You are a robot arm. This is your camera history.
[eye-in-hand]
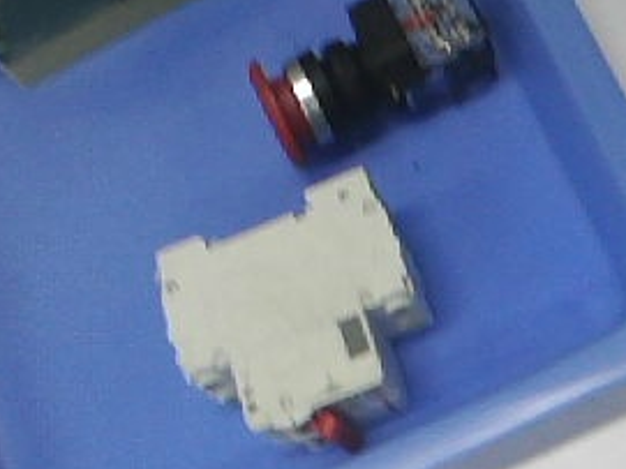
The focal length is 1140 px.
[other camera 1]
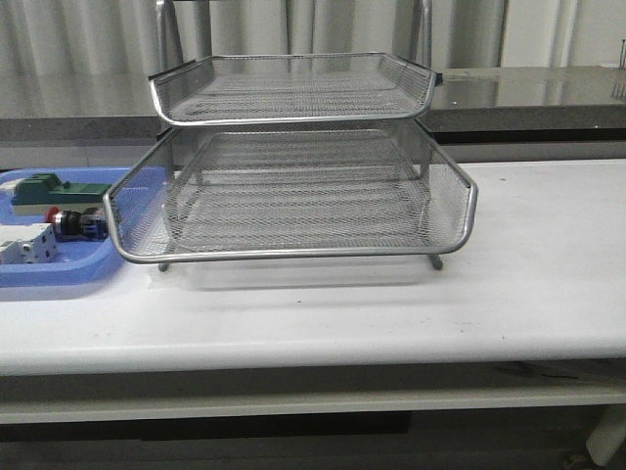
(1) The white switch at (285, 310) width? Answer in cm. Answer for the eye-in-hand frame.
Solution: 7.5 cm
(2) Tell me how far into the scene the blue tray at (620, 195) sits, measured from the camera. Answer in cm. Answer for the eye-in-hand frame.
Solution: 33.3 cm
